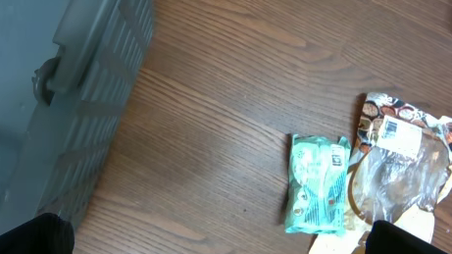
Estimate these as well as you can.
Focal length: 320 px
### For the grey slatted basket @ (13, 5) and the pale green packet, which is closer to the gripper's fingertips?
The pale green packet.

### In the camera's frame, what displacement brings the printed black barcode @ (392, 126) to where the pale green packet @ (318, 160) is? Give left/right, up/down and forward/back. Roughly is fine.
Left: 10 centimeters, down: 4 centimeters, back: 2 centimeters.

